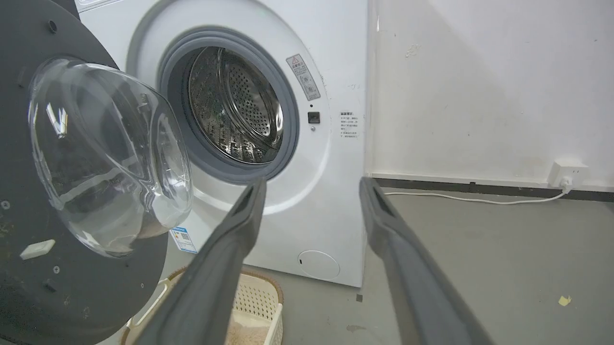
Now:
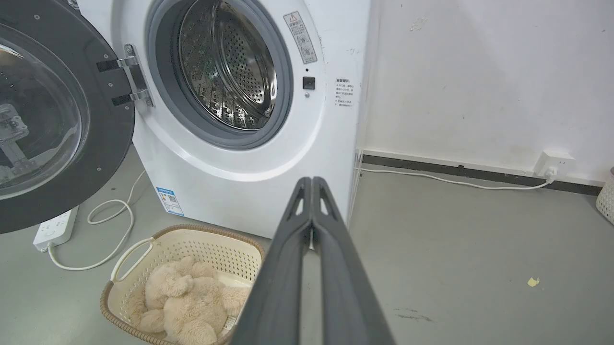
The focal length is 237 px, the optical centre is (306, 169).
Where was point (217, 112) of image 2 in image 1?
[225, 147]
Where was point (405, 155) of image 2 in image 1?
[414, 175]
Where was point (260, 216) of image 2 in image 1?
[274, 250]
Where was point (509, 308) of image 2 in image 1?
[542, 331]
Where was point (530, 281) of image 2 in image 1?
[561, 301]
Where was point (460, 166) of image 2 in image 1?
[472, 182]
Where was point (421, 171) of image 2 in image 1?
[433, 191]
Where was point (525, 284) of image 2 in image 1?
[556, 304]
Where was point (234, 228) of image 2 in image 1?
[248, 263]
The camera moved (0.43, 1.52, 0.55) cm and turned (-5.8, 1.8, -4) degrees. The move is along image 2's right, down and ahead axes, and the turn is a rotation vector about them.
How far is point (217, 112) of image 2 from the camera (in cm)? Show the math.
Match in image 1: (225, 147)
Lens distortion: small
Corrected for the turn = (225, 147) rotated by (5.8, -1.8, 4) degrees = (218, 116)
Disparity in y = 116 - 112 = 4 px, too small to triangulate
Depth by eye ~ 63.3 cm
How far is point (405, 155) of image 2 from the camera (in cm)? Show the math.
Match in image 1: (414, 175)
Lens distortion: small
Corrected for the turn = (414, 175) rotated by (5.8, -1.8, 4) degrees = (405, 158)
Disparity in y = 158 - 155 = 3 px, too small to triangulate
Depth by eye ~ 98.9 cm
